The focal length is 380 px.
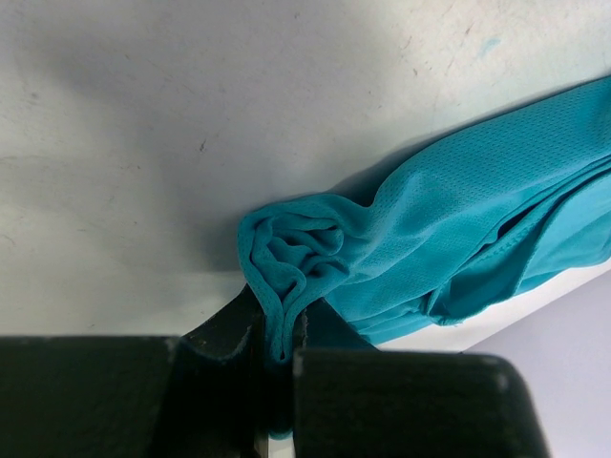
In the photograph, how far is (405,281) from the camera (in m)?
0.174

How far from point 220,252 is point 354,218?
0.049m

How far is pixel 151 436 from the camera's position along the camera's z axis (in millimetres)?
29

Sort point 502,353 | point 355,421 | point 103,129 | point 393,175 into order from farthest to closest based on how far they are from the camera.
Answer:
1. point 502,353
2. point 393,175
3. point 103,129
4. point 355,421

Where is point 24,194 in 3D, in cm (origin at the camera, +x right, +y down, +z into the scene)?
(-6.3, -0.8, 8.3)

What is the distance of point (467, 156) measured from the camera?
12.3 centimetres

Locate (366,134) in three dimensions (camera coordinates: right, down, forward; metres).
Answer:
(0.018, -0.029, 0.111)

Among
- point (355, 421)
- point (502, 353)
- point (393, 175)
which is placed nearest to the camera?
point (355, 421)

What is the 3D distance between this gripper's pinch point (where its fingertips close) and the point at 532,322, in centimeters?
79.7

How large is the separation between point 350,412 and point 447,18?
9.3 cm

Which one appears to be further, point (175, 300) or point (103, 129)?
point (175, 300)

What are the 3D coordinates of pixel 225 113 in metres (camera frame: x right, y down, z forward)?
(-0.018, -0.027, 0.086)

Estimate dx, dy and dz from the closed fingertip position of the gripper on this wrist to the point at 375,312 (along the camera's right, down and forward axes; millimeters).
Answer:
(42, 23, 38)

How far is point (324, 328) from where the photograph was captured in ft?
0.281

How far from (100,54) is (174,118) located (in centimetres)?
1.9

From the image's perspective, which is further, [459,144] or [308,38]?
[459,144]

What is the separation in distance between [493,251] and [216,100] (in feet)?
0.530

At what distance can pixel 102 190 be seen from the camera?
0.297 ft

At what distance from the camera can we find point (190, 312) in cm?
16.1

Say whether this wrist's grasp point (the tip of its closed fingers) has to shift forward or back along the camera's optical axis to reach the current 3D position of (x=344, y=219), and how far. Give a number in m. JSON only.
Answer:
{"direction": "back", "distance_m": 0.026}

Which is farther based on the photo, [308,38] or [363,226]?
[363,226]

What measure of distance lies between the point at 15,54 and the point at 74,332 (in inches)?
4.28

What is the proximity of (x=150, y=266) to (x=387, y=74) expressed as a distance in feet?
0.305

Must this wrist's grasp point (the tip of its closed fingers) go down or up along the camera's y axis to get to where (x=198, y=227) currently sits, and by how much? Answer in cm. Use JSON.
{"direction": "up", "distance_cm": 1.9}

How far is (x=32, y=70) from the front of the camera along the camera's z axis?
64 millimetres

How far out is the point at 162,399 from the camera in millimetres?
31

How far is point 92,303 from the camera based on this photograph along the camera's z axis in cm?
12.8
